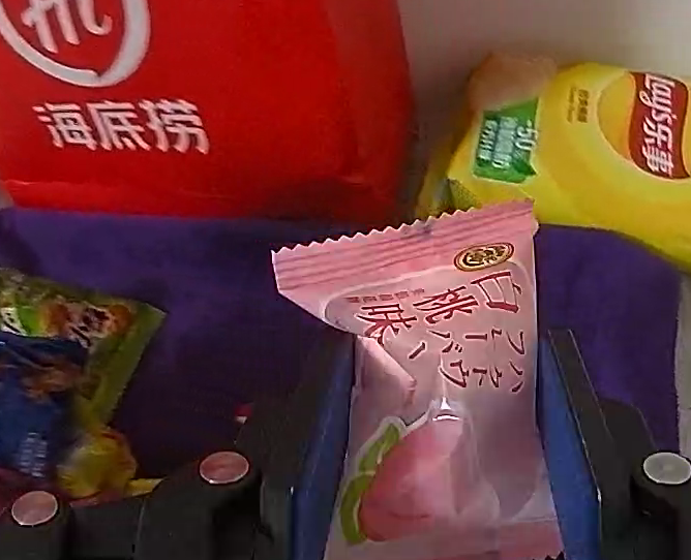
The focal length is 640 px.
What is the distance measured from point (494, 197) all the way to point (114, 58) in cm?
17.0

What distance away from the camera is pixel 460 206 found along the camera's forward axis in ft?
0.902

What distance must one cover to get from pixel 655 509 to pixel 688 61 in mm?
306

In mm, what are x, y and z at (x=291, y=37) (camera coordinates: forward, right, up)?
(206, -20, 81)

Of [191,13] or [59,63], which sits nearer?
[191,13]

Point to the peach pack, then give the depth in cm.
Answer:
[433,401], 10.5 cm

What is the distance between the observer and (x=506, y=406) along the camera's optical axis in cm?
10.3

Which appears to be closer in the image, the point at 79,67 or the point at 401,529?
the point at 401,529

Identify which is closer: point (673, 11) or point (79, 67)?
point (79, 67)

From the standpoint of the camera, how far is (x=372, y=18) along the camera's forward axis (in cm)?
25.3

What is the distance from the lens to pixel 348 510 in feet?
0.340

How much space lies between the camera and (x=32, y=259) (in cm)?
32.5

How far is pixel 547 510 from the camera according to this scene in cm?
10.1

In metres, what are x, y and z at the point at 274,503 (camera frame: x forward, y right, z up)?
(0.080, -0.010, -0.029)

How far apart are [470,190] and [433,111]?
0.098 m

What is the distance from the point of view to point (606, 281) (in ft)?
0.761

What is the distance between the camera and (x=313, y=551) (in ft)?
0.268

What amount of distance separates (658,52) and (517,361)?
0.270 metres
